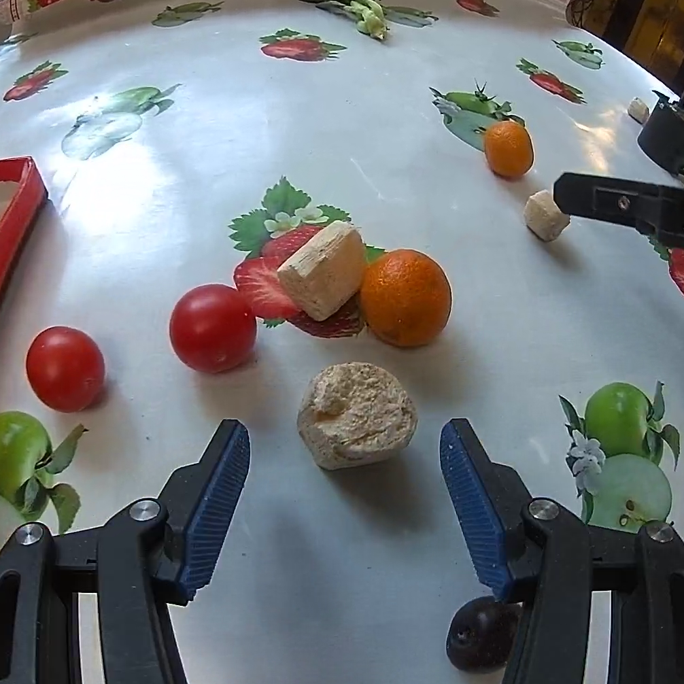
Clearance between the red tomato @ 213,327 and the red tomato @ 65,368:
0.028 meters
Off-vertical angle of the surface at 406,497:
90°
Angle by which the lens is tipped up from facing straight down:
29°
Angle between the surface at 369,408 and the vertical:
87°
